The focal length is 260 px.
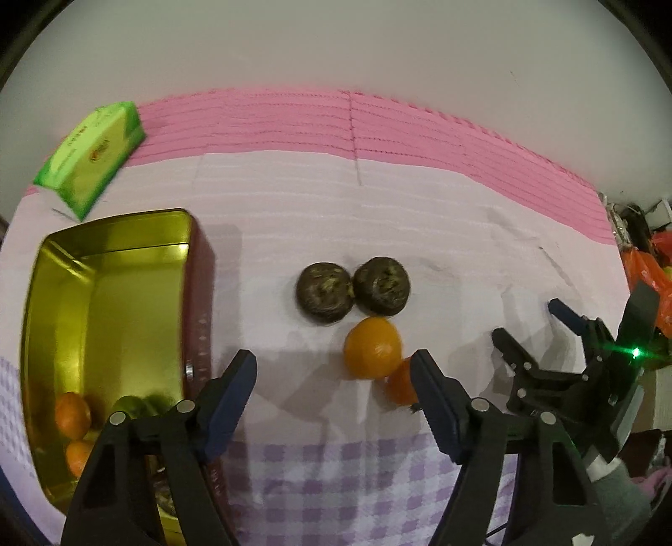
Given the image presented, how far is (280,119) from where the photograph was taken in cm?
24.7

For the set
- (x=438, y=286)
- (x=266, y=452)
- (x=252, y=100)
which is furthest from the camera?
(x=252, y=100)

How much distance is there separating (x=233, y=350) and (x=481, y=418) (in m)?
0.15

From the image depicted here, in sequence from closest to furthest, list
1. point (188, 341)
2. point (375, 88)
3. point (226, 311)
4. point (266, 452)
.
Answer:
point (188, 341) → point (266, 452) → point (226, 311) → point (375, 88)

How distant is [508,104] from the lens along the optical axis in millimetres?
259

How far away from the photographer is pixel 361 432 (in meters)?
0.15

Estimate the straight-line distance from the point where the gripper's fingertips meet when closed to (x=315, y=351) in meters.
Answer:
0.04

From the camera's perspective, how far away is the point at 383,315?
6.91 inches

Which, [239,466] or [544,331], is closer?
[239,466]

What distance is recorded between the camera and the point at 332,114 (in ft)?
0.85

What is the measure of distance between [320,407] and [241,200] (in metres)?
0.17

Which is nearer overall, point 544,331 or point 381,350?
point 381,350

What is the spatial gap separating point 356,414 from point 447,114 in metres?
0.41

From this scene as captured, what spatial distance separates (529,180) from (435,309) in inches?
11.98

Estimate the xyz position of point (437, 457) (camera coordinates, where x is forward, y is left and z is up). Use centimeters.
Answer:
(15.2, -7.7, -12.8)

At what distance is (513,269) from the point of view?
0.711 ft

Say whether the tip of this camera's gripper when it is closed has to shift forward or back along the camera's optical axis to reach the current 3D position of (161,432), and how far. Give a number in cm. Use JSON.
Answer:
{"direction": "back", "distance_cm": 7.4}

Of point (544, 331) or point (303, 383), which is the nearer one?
point (303, 383)

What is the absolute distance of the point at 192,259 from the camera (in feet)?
0.43

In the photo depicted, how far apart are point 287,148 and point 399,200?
12.1cm

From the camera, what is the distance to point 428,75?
0.25m

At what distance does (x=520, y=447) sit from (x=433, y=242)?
7.21 inches

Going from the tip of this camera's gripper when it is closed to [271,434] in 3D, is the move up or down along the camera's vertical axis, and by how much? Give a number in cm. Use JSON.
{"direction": "down", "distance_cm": 6.1}

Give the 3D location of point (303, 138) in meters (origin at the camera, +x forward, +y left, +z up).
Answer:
(0.237, 0.033, 0.154)

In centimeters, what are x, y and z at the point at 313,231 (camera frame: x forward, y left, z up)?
(20.1, 1.6, 4.3)

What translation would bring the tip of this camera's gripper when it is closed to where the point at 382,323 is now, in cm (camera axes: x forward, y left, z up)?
(2.6, -3.0, 1.2)

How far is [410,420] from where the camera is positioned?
6.33 inches
